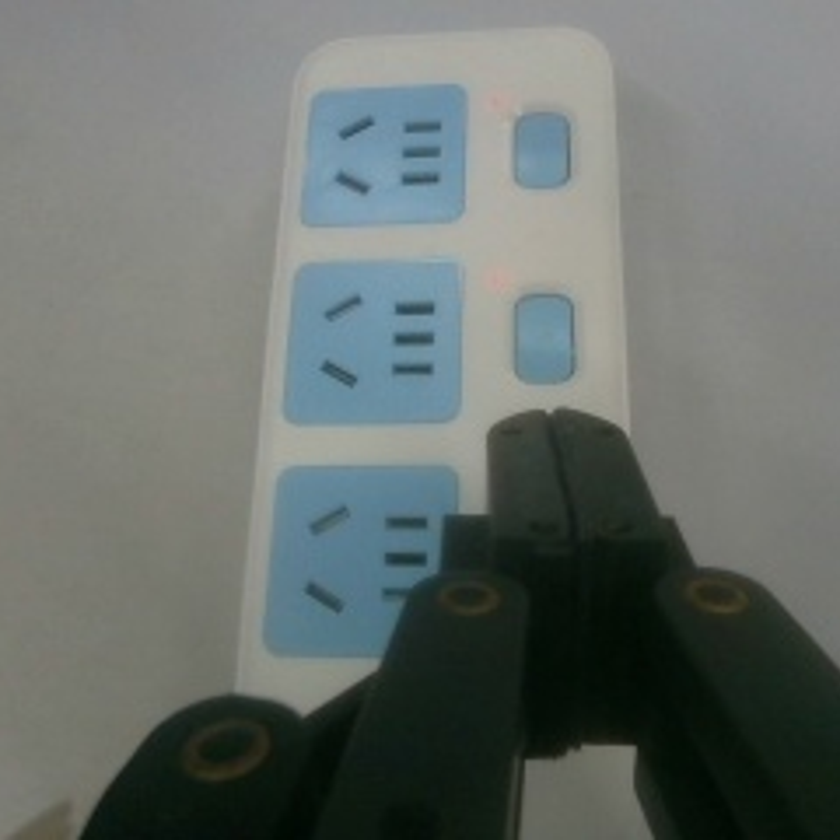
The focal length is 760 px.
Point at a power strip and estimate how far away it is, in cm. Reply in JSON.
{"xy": [442, 327], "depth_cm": 14.7}
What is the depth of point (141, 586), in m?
0.168
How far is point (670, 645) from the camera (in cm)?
6.8
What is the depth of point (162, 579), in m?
0.168
